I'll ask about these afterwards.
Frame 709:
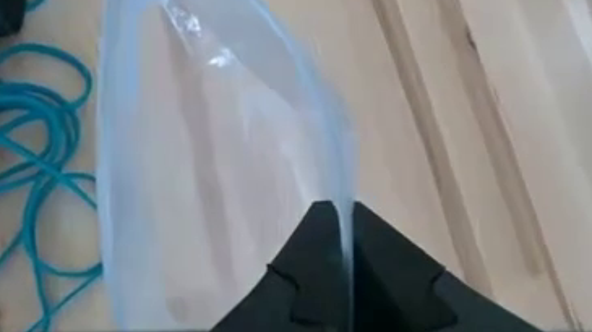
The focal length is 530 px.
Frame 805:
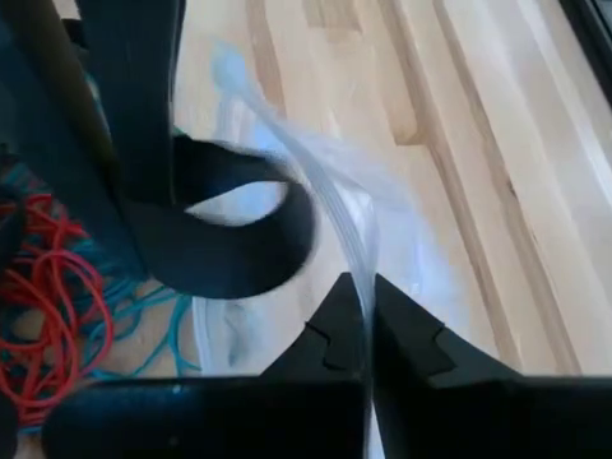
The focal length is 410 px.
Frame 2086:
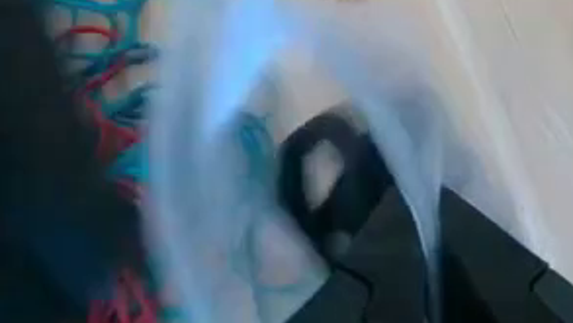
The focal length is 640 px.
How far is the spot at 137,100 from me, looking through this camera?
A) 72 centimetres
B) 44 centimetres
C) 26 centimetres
C
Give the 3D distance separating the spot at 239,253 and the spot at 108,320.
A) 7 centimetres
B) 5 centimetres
B
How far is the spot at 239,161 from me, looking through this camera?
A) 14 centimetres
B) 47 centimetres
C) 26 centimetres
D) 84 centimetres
C
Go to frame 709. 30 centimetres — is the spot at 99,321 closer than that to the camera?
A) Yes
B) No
A
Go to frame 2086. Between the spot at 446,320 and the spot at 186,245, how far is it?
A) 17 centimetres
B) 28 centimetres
A
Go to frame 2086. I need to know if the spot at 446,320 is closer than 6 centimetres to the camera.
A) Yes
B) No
B
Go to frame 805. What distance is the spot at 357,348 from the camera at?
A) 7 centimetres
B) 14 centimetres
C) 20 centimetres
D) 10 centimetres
A
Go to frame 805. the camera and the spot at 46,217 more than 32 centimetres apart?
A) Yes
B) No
B
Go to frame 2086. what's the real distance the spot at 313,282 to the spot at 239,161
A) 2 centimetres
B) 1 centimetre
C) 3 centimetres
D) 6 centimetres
D
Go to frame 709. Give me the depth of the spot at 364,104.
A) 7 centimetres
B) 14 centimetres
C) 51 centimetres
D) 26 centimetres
D
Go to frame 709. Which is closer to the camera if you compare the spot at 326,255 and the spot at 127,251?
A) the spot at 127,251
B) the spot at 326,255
B
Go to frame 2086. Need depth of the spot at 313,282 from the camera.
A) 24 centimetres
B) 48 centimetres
A
